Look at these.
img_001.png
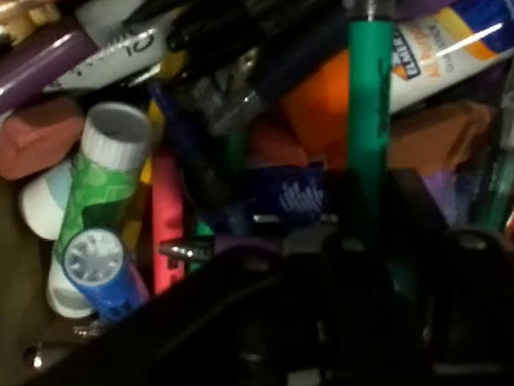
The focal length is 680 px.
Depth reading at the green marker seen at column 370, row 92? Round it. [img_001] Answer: That's 16 cm.
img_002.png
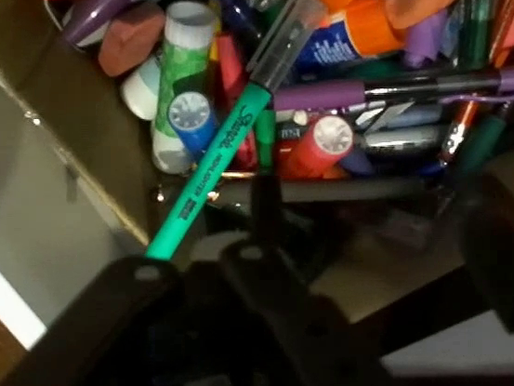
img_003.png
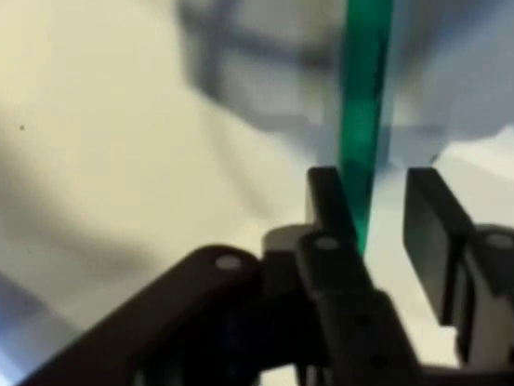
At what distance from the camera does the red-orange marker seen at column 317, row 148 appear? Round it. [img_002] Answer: Roughly 28 cm from the viewpoint.
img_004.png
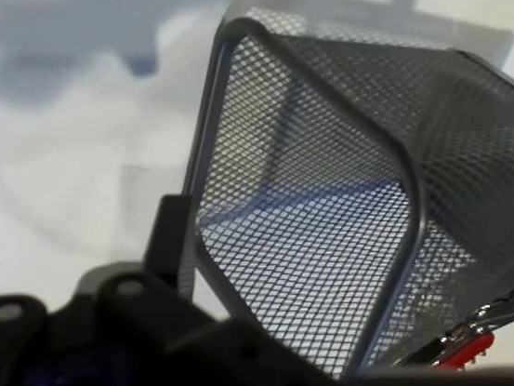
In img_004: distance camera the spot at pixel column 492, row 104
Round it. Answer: 22 cm, roughly.
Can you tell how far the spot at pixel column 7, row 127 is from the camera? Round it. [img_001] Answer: Around 20 cm.
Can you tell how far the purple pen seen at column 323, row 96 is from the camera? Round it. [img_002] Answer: Close to 28 cm.
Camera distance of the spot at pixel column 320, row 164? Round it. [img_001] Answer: Looks like 22 cm.
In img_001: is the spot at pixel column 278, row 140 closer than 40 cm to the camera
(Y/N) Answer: Y.
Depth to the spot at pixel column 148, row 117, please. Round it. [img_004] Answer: The camera is 23 cm from the spot at pixel column 148, row 117.
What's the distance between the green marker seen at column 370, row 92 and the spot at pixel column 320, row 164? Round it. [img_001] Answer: I get 6 cm.
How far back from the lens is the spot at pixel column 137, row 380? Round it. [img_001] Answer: The depth is 9 cm.
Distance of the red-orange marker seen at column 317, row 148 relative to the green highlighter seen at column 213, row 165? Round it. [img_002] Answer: I'd say 5 cm.
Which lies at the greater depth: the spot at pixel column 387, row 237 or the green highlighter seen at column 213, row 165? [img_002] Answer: I think the spot at pixel column 387, row 237.
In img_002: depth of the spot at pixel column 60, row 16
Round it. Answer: Maybe 27 cm.
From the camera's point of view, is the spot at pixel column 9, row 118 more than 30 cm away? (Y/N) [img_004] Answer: N.
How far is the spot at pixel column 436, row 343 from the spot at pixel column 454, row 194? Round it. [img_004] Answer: About 22 cm, straight-line.
